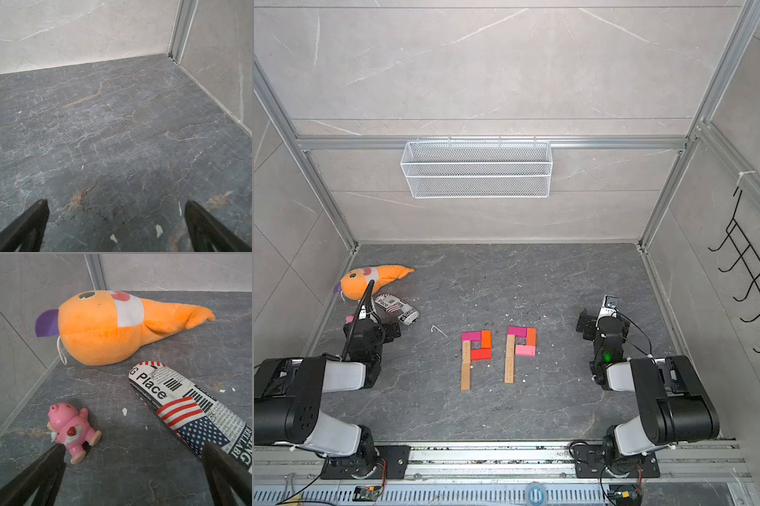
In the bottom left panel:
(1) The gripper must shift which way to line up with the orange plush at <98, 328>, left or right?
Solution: That's left.
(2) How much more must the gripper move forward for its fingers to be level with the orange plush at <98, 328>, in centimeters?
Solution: It's 10.4 cm.
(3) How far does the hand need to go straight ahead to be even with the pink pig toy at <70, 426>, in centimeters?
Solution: Estimated 4.6 cm.
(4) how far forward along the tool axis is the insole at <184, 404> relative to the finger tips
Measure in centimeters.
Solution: 5.2 cm ahead.
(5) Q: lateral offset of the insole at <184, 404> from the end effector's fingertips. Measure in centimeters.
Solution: 5.1 cm right, roughly.
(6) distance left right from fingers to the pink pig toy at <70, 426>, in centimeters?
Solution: For the pink pig toy at <70, 426>: 6.5 cm left.
